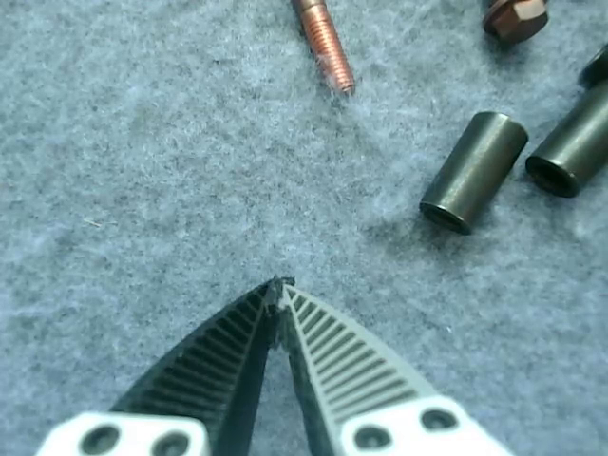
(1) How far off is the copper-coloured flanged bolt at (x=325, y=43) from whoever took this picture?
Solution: 14 centimeters
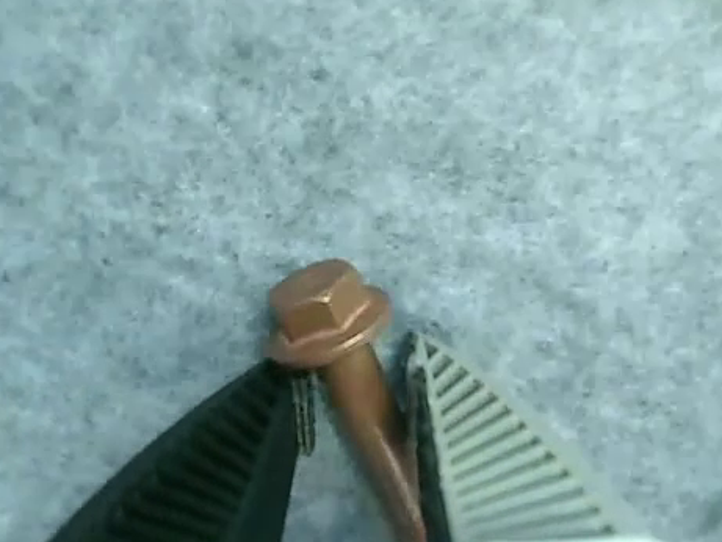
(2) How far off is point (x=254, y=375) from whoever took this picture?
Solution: 12 centimeters
